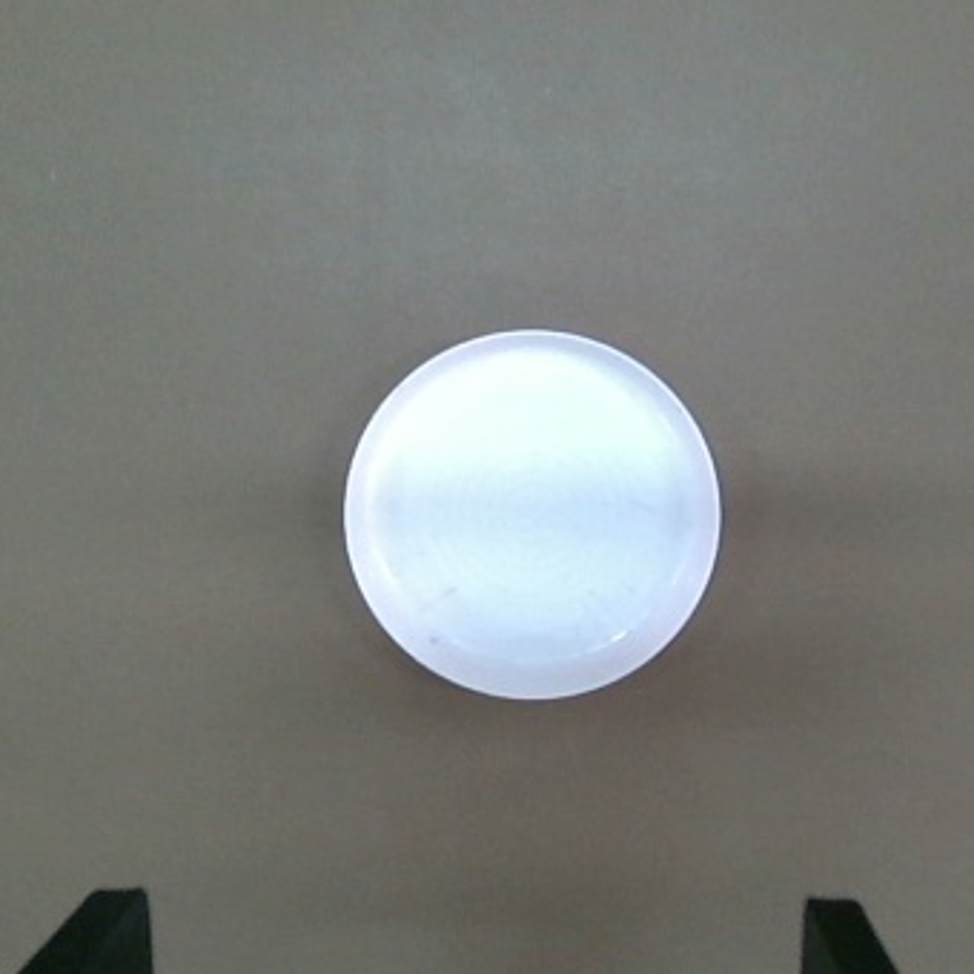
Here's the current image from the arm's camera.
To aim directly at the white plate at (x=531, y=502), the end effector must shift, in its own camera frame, up.
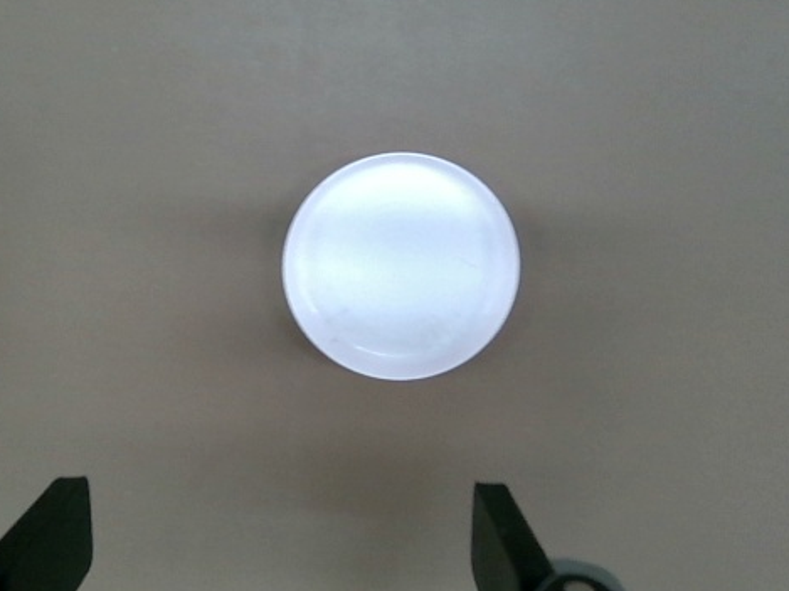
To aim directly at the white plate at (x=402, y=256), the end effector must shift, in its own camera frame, up.
